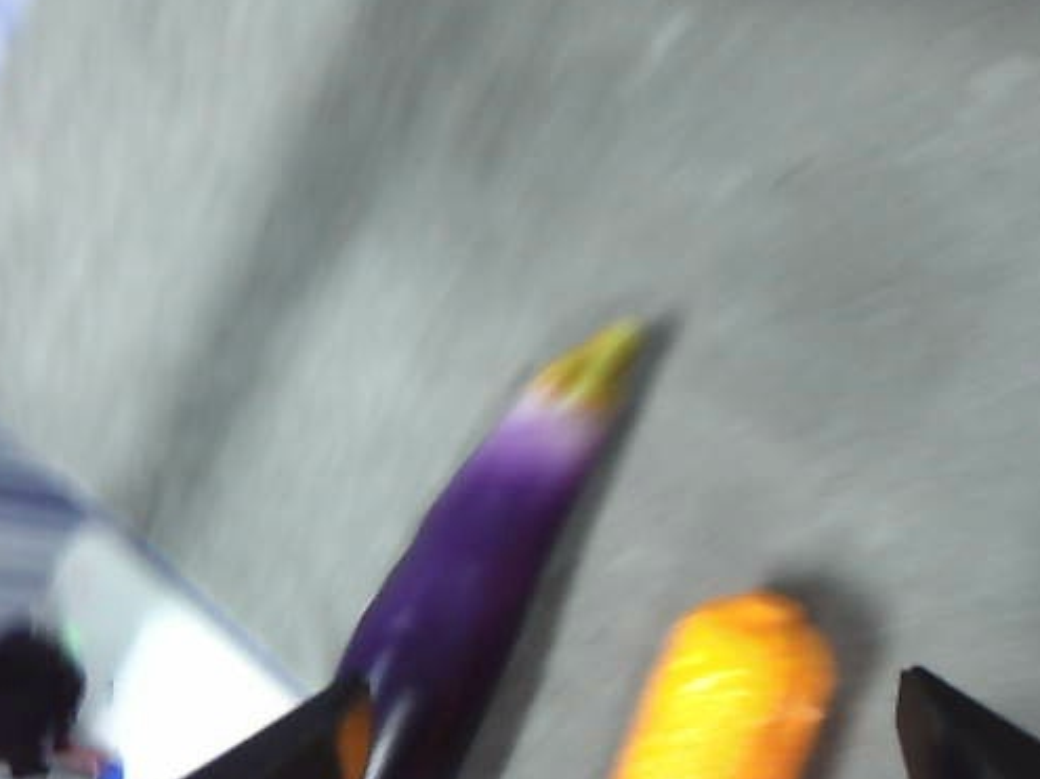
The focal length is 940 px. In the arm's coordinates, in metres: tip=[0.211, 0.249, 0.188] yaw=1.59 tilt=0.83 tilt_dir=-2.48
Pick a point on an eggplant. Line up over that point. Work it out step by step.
Eggplant: pixel (433, 639)
Where the gripper would land: (965, 722)
Offset right in the image ~ -0.157 m
Offset up in the image ~ 0.024 m
Image right, in the arm's axes = (cos(yaw), sin(yaw)) = (cos(1.59), sin(1.59)) = (-0.019, 1.000)
Image up, in the arm's axes = (-sin(yaw), cos(yaw)) = (-1.000, -0.019)
Move = offset right * image right + offset up * image up = -0.157 * (-0.019, 1.000) + 0.024 * (-1.000, -0.019) = (-0.021, -0.157) m
Goal = tip + move = (0.211, 0.249) + (-0.021, -0.157) = (0.190, 0.092) m
Length of the move = sqrt((-0.021)**2 + (-0.157)**2) = 0.158 m
Lined up already (within 0.02 m)? 0.158 >= 0.02, so no
